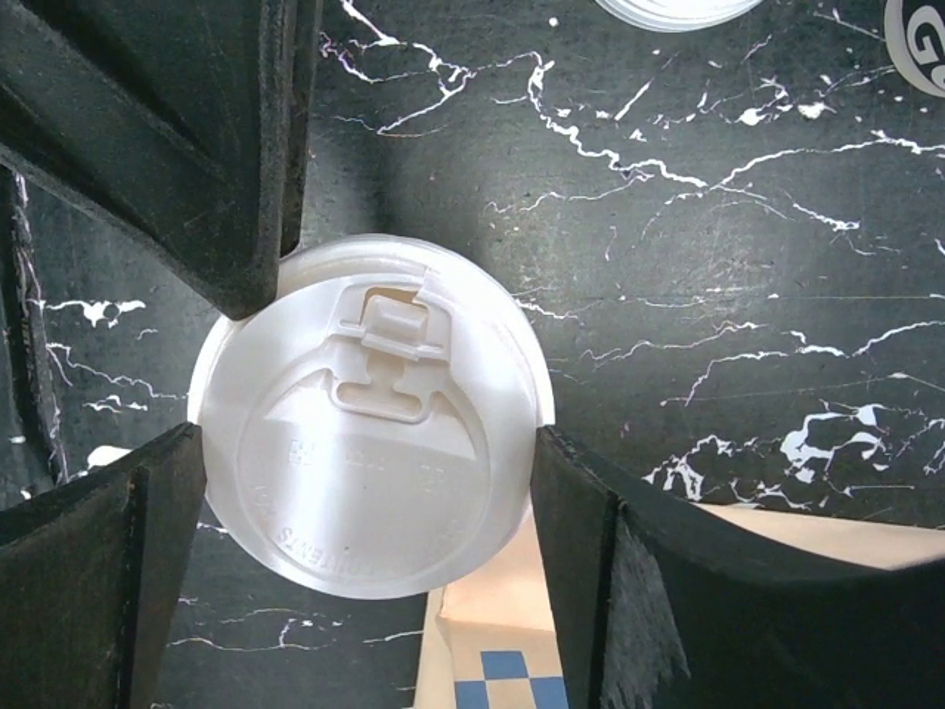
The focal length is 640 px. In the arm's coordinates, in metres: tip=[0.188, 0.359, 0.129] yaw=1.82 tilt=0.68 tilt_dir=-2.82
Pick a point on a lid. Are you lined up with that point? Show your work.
Lid: at (369, 392)
Going straight down, the gripper lands at: (366, 436)
Offset right in the image ≈ 0.001 m
Offset up in the image ≈ 0.012 m
Image right, in the arm's axes = (cos(yaw), sin(yaw)) = (cos(1.82), sin(1.82)) = (-0.247, 0.969)
Image up, in the arm's axes = (-sin(yaw), cos(yaw)) = (-0.969, -0.247)
Move = offset right × image right + offset up × image up = 0.001 × (-0.247, 0.969) + 0.012 × (-0.969, -0.247) = (-0.012, -0.002) m
Goal = tip + move = (0.188, 0.359) + (-0.012, -0.002) = (0.176, 0.357) m
Length of the move = √((-0.012)² + (-0.002)²) = 0.012 m
Lined up (within 0.02 m)? 0.012 < 0.02, so yes
